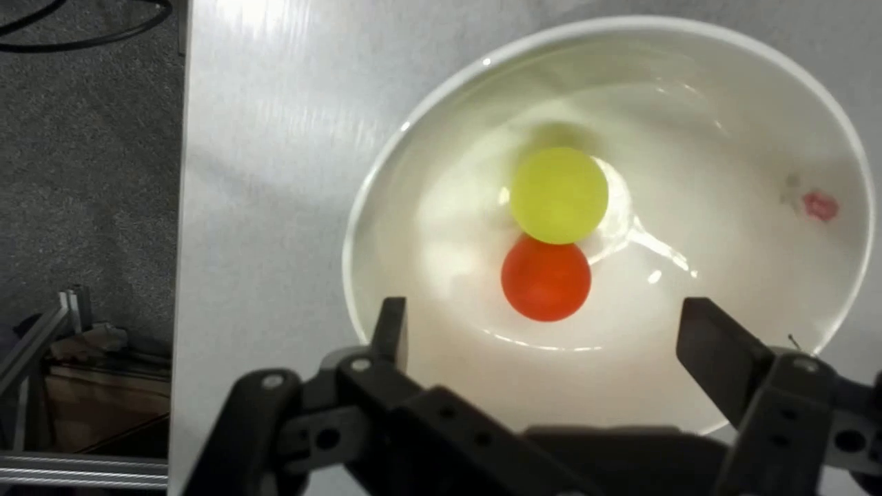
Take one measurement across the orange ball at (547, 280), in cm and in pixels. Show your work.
Actual size ≈ 3.8 cm
Opposite edges: (501, 273), (590, 288)
Apparent size = sqrt((590 - 501)^2 + (288 - 273)^2) = 90 px
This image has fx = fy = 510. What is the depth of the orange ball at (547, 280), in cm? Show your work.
Distance = focal length * actual size / apparent size = 510 * 3.8 / 90 = 21.5 cm
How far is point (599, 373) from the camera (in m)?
0.240
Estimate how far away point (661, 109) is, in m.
0.184
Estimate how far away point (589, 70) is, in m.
0.167
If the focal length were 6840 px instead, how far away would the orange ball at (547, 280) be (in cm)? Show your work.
Distance = focal length * actual size / apparent size = 6840 * 3.8 / 90 = 288.8 cm
